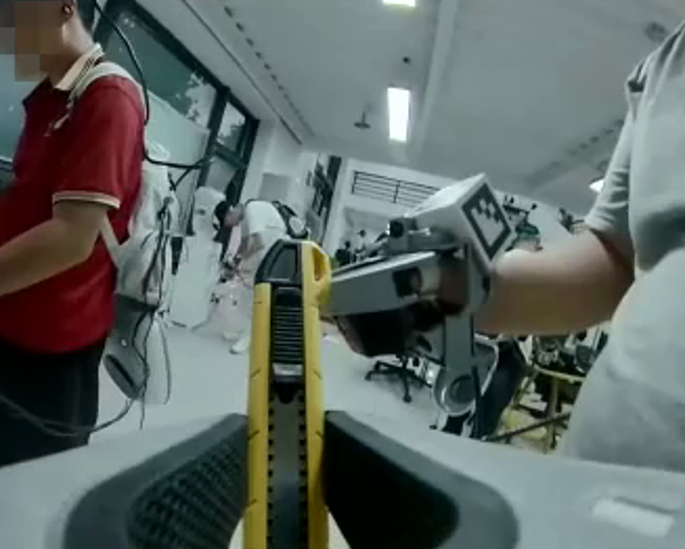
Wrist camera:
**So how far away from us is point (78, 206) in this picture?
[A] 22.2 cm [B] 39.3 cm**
B

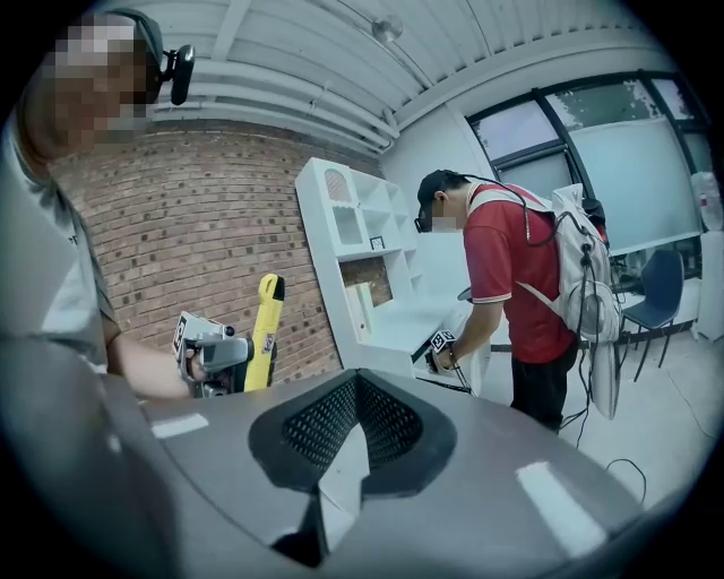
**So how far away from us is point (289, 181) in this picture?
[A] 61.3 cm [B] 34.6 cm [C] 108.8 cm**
C

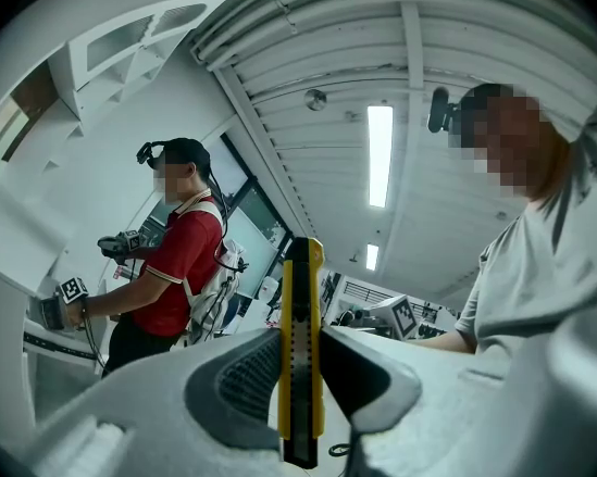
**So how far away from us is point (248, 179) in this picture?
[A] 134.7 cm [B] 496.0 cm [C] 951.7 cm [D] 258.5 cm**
D

